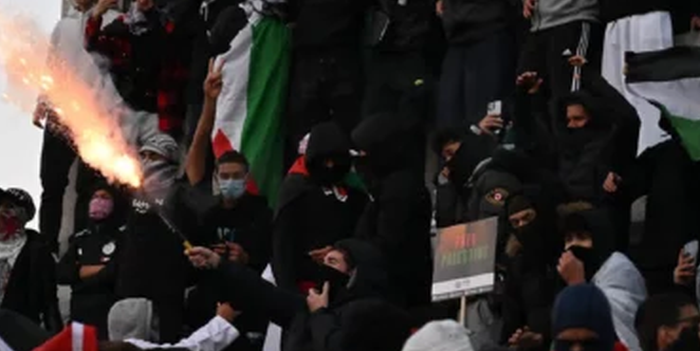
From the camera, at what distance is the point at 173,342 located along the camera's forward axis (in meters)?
14.6

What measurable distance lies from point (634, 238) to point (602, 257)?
6.06ft

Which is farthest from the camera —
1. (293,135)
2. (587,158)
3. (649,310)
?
(293,135)

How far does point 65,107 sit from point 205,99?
3.30 feet

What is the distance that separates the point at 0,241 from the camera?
17.2 m

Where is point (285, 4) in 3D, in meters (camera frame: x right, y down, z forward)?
(-0.42, -1.12, 17.82)

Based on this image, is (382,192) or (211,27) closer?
(382,192)

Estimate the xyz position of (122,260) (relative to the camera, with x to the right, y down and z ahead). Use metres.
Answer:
(-1.28, 0.48, 15.21)

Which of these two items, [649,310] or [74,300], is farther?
[74,300]

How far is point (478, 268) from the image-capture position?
13104 mm

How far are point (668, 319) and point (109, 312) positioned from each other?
4.49 meters

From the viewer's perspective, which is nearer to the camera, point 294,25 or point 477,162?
point 477,162

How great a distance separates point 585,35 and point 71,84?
385 cm

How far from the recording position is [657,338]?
11.6 meters

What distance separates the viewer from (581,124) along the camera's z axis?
14.7m

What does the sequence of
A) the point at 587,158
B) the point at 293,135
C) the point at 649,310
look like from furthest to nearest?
the point at 293,135 → the point at 587,158 → the point at 649,310

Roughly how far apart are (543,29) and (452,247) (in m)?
3.22

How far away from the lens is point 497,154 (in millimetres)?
14553

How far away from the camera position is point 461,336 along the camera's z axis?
9.88 metres

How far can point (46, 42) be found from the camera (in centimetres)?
1865

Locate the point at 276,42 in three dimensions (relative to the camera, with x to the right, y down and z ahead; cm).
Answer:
(-49, -87, 1788)

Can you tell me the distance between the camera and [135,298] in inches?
567

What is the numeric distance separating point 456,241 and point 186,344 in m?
1.47
